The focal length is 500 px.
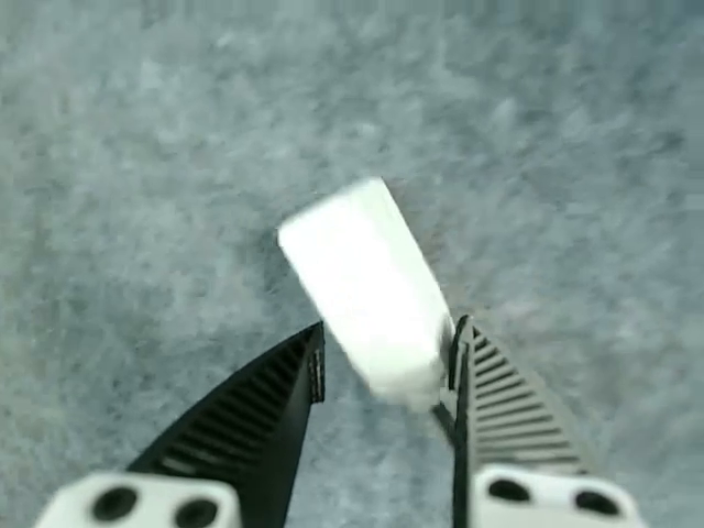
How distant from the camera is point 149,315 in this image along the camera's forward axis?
0.151 meters

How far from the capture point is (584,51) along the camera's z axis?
0.360ft

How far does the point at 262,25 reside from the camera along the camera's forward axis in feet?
0.387

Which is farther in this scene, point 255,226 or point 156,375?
point 156,375

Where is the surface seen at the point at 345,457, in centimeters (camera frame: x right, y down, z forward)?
(-0.2, 6.2, 15.9)

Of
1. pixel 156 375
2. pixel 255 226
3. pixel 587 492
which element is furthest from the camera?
pixel 156 375

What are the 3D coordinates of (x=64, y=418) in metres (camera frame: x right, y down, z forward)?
(-0.099, 0.053, 0.171)

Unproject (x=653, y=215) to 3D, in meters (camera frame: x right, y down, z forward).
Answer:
(0.073, -0.012, 0.120)

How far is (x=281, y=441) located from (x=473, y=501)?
0.040m

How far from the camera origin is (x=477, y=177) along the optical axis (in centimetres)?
12.3

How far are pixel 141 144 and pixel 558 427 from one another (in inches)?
4.69

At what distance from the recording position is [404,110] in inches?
4.72

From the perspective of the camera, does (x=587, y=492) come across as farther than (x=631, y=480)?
No

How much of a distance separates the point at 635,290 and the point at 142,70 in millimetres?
137

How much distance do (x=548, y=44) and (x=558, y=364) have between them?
0.270 feet

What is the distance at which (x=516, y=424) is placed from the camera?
9.0 centimetres

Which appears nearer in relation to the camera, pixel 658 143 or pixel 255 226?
pixel 658 143

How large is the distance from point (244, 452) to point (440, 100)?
0.087 meters

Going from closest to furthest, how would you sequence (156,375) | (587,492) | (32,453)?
(587,492), (156,375), (32,453)

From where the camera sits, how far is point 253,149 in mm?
129

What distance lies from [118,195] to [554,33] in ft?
0.386

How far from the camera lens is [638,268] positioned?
126mm

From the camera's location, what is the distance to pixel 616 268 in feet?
0.415
